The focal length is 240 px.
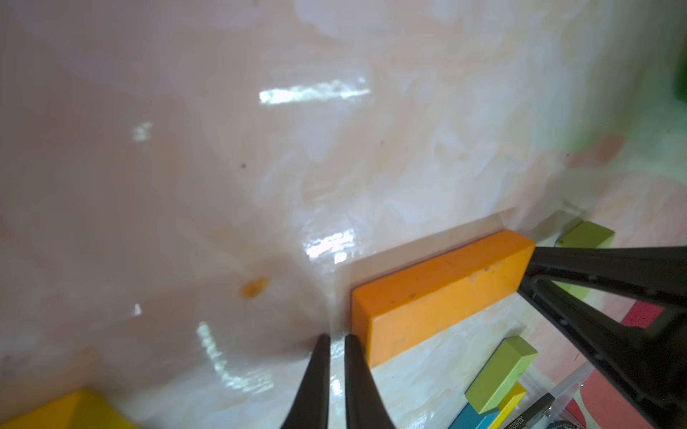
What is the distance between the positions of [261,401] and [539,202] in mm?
151

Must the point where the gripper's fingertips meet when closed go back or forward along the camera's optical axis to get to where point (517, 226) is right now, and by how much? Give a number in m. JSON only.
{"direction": "forward", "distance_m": 0.025}

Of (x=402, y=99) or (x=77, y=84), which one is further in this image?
(x=402, y=99)

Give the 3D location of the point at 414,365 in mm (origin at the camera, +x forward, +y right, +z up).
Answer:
(137, 43, -83)

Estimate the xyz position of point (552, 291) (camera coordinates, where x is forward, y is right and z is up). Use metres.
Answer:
(0.114, 0.101, -0.036)

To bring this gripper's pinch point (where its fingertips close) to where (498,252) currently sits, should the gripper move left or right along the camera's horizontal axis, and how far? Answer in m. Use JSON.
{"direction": "right", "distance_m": 0.068}

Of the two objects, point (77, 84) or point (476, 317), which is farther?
point (476, 317)

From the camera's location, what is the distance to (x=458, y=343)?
15.0 centimetres

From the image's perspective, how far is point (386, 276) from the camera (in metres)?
0.09

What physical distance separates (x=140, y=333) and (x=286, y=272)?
0.127ft

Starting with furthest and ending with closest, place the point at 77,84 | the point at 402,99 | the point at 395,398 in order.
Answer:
the point at 395,398
the point at 402,99
the point at 77,84

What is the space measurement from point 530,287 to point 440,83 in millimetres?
110

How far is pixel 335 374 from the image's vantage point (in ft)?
0.35

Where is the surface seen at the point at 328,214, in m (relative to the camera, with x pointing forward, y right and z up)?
(0.070, -0.003, -0.001)

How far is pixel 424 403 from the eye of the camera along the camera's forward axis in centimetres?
17.0

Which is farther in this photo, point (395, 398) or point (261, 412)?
point (395, 398)

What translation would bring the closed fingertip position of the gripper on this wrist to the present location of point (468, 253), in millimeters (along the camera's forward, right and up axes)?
(7, 55, 33)

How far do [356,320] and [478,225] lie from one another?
0.07 meters

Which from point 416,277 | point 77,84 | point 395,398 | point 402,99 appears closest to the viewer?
point 77,84

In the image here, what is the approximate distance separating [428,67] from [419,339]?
9.1cm

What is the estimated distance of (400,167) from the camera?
0.07m

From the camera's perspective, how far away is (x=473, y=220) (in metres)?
0.10

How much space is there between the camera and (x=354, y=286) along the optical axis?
0.09 metres

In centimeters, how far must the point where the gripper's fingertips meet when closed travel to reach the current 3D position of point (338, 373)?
2.2

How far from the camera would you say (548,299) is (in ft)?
0.36

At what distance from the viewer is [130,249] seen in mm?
53
